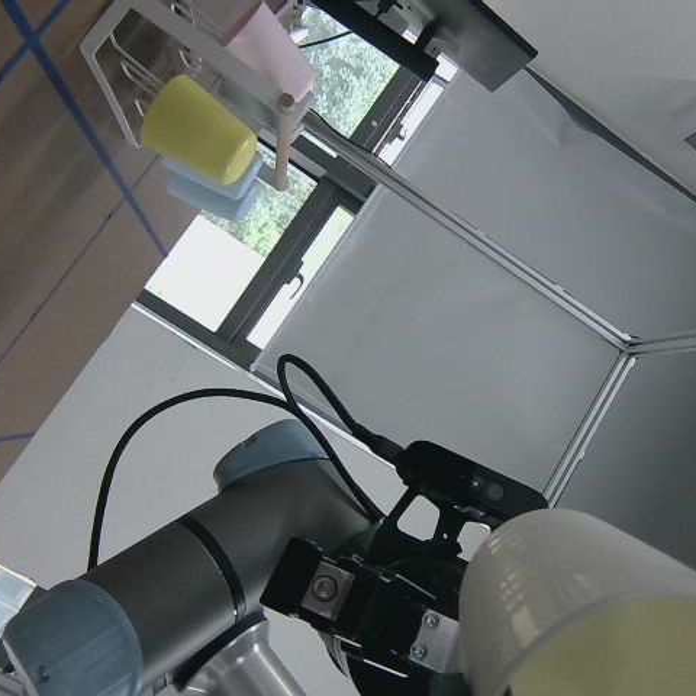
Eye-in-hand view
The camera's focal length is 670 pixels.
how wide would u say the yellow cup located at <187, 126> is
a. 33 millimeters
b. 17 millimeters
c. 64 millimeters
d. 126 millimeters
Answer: c.
